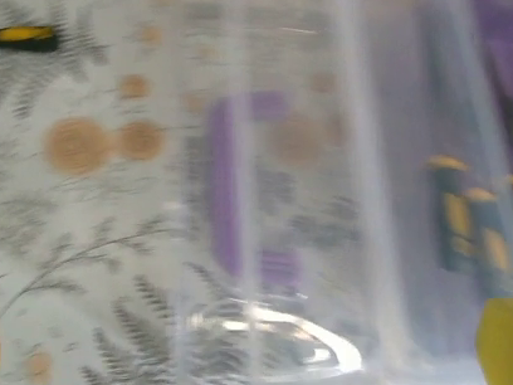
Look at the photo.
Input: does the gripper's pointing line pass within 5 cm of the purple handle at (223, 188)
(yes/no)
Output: No
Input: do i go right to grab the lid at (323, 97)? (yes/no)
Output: Yes
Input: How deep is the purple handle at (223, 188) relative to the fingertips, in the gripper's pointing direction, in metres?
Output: Looks like 0.212 m.
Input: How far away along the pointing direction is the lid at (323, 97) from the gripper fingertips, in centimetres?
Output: Looks like 27.6 cm.
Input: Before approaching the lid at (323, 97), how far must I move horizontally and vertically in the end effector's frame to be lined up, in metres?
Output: In gripper coordinates, pointing the fingers straight at the lid at (323, 97) calls for a shift of 0.069 m to the right and 0.054 m down.
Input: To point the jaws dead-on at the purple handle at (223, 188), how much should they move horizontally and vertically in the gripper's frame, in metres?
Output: The gripper should go 0.005 m to the left and 0.094 m down.
